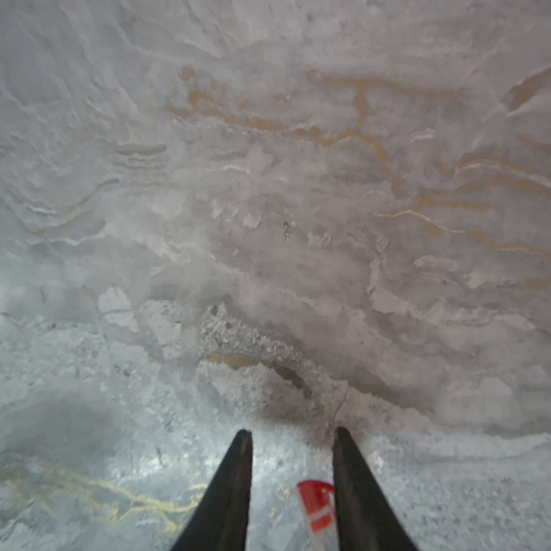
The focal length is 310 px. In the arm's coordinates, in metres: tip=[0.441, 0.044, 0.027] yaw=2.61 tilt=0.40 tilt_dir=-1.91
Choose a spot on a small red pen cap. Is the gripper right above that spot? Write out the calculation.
Small red pen cap: pixel (316, 505)
Spot straight below the gripper: (299, 430)
Gap right in the picture ≈ 0.007 m
Gap up in the picture ≈ -0.025 m
Picture right, in the arm's axes = (cos(yaw), sin(yaw)) = (cos(2.61), sin(2.61)) = (-0.862, 0.507)
Picture up, in the arm's axes = (-sin(yaw), cos(yaw)) = (-0.507, -0.862)
Move = gap right × picture right + gap up × picture up = 0.007 × (-0.862, 0.507) + (-0.025) × (-0.507, -0.862) = (0.007, 0.025) m
New position = tip + move = (0.441, 0.044) + (0.007, 0.025) = (0.448, 0.069) m
Distance to move = √(0.007² + 0.025²) = 0.026 m
Lined up (within 0.02 m)? 0.026 ≥ 0.02, so no
